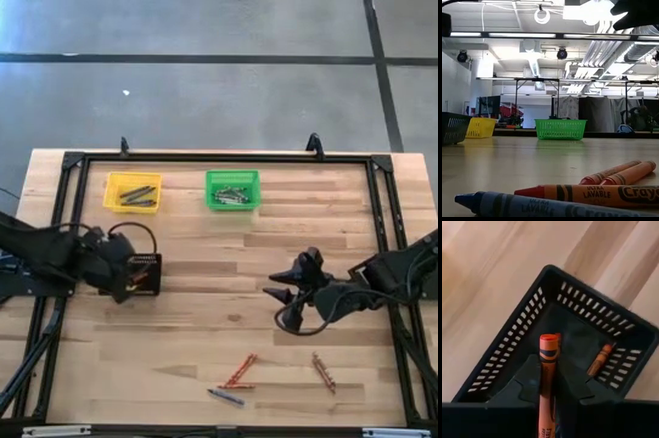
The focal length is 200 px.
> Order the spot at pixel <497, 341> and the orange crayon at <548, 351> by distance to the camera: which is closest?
The orange crayon at <548, 351>
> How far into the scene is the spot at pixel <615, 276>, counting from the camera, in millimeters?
230 millimetres
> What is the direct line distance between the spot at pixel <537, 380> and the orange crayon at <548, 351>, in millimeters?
22 millimetres
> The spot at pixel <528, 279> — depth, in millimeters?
227 millimetres
